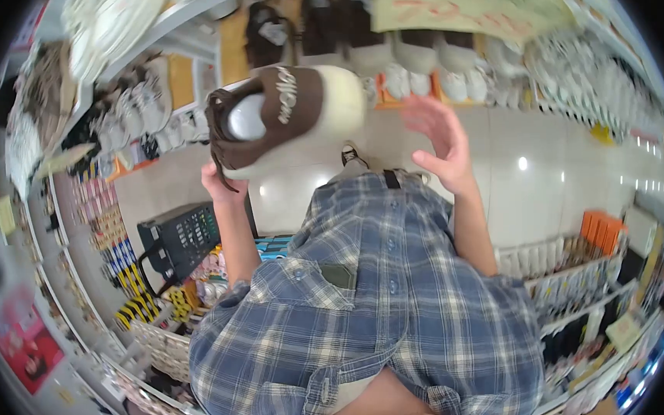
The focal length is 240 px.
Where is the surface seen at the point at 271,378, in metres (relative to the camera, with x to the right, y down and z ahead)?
(-0.054, 0.153, 0.167)

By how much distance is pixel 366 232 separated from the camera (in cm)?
30.6

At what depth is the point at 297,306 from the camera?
0.23 m

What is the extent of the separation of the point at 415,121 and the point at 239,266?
1.259ft

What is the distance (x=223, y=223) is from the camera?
0.38 m

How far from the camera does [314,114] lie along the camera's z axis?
19.0 cm

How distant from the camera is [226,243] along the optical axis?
39.5cm

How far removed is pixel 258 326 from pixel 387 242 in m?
0.19

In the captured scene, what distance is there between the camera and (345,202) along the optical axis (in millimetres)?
425

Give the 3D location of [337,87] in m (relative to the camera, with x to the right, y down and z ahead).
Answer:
(0.005, -0.105, 0.189)

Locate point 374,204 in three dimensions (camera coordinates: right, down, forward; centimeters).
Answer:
(6.5, -0.5, 35.9)

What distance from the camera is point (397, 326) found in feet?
0.62

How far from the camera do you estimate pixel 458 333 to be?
184 millimetres

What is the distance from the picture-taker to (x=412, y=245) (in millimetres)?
312
